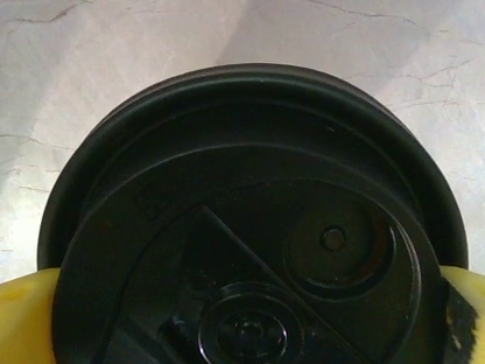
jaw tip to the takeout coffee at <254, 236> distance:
2.0 centimeters
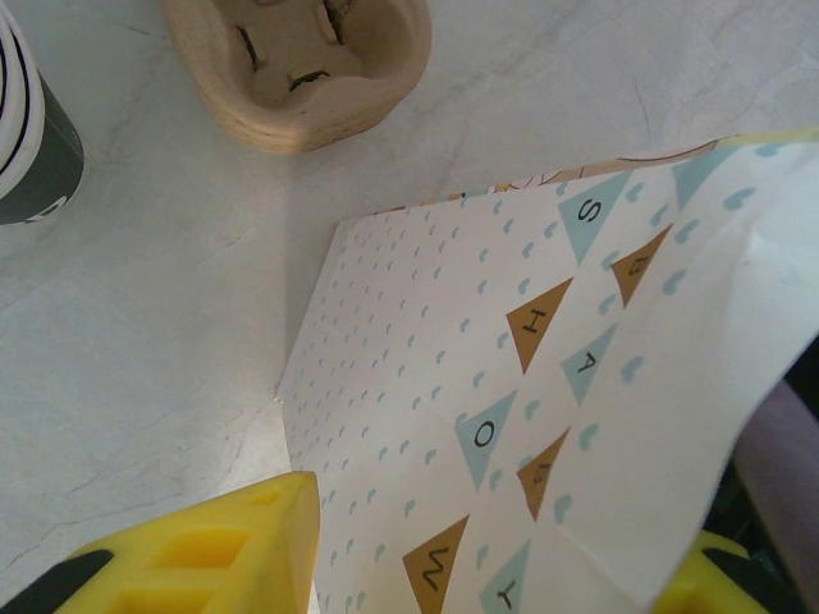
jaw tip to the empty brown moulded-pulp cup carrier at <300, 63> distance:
22.4 centimeters
